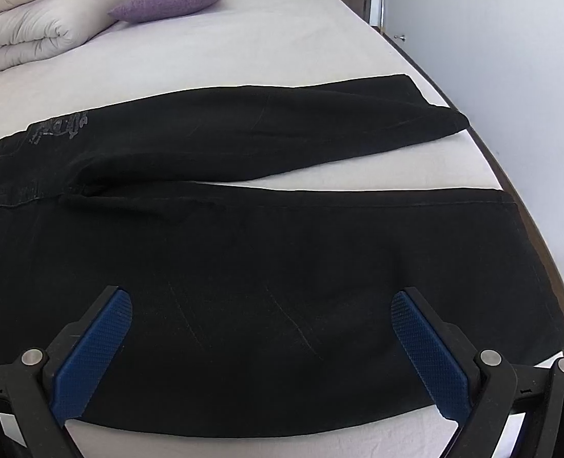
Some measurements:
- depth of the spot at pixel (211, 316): 25.0 cm
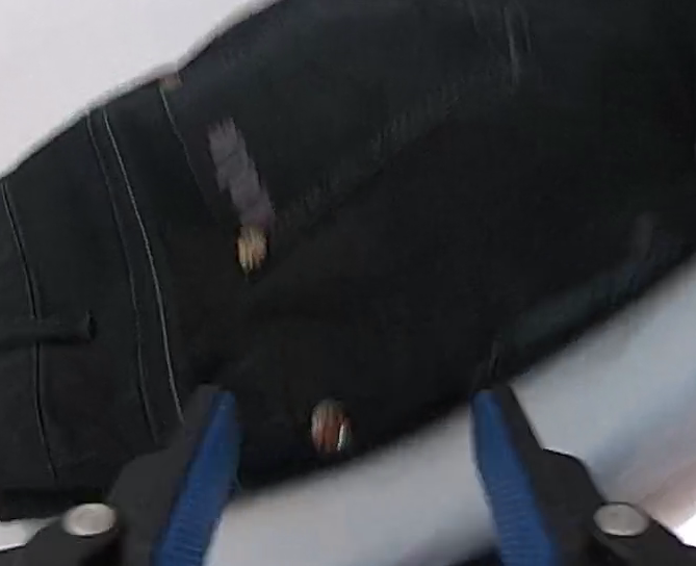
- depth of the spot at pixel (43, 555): 6.6 cm
